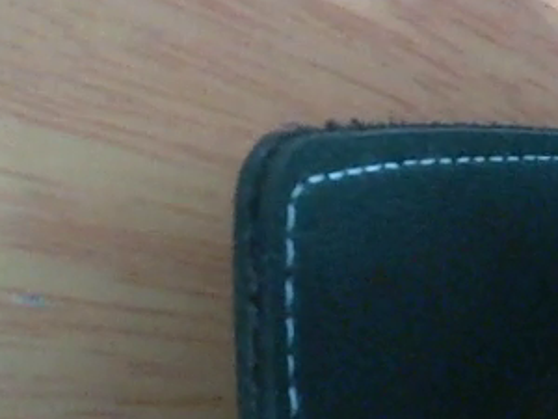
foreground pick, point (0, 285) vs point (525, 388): point (0, 285)
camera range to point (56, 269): 2.7 inches
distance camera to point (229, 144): 2.8 inches
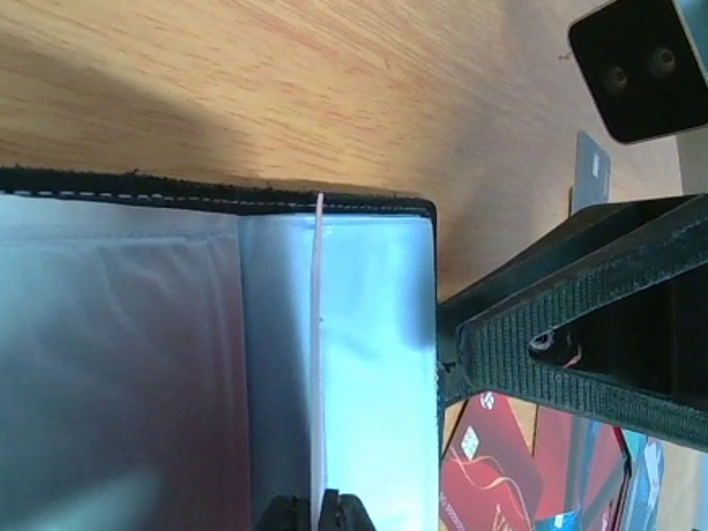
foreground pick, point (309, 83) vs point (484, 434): point (309, 83)
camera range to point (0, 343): 3.1 inches
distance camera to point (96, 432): 3.6 inches
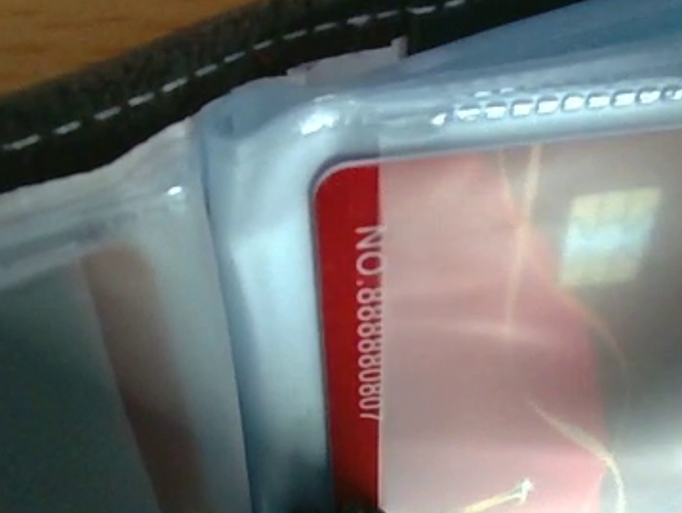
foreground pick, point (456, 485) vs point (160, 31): point (160, 31)
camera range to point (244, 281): 2.5 inches
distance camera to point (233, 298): 2.6 inches
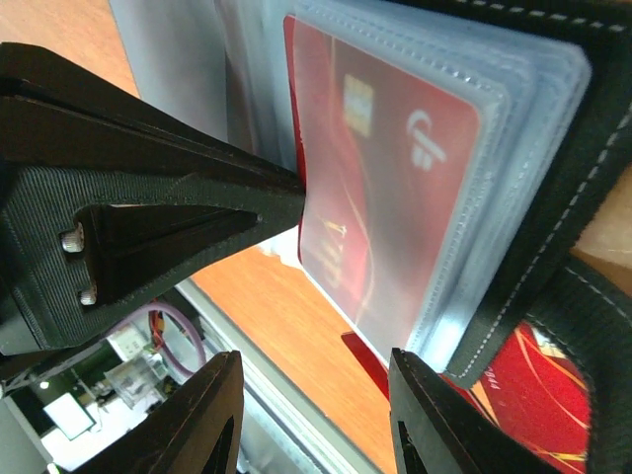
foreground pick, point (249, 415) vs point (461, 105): point (461, 105)
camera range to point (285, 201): 4.5 inches
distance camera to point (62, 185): 2.9 inches
